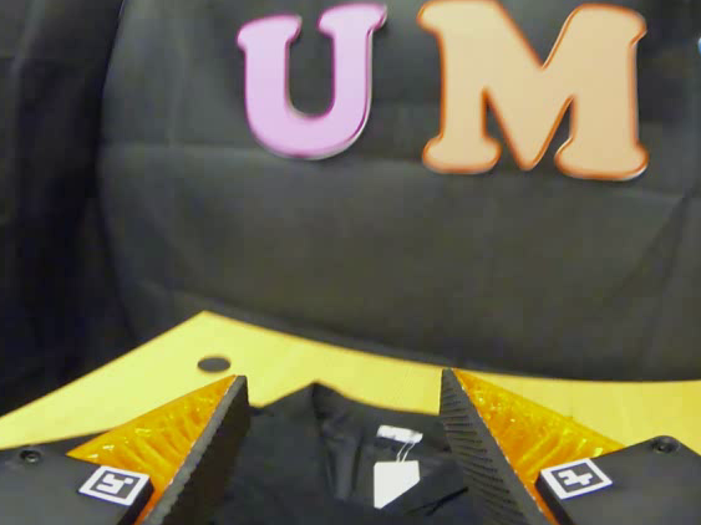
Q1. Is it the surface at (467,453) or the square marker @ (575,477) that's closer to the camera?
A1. square marker @ (575,477)

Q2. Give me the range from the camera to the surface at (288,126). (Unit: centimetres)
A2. 66.4

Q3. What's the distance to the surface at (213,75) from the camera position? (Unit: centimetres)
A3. 69.4

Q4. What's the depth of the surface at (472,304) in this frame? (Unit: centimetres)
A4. 62.2

